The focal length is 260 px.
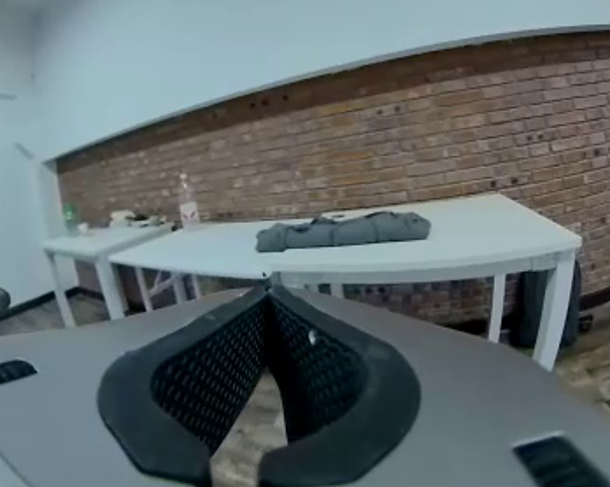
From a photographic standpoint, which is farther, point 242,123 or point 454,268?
point 242,123

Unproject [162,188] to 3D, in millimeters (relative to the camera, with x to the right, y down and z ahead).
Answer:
(-949, -330, 1582)

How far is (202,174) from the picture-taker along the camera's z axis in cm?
146.4

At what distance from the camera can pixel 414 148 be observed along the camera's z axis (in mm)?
1136

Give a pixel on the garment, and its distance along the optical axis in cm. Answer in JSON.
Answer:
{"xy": [342, 228], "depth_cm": 81.3}

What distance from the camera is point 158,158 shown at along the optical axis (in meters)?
1.52

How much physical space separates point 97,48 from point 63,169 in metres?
1.30

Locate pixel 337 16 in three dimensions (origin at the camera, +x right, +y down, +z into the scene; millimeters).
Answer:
(178, -968, 881)

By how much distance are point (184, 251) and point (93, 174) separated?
1590 mm

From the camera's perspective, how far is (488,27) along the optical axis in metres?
0.76

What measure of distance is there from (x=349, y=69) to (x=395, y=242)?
86.9 centimetres

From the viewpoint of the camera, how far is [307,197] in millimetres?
1340

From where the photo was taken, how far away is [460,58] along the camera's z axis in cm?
94.0

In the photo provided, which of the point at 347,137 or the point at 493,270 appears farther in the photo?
the point at 347,137

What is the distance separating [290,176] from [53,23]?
287.4cm

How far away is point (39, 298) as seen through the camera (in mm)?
1975

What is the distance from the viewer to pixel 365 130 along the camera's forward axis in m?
1.16

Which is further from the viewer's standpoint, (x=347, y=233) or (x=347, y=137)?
(x=347, y=137)
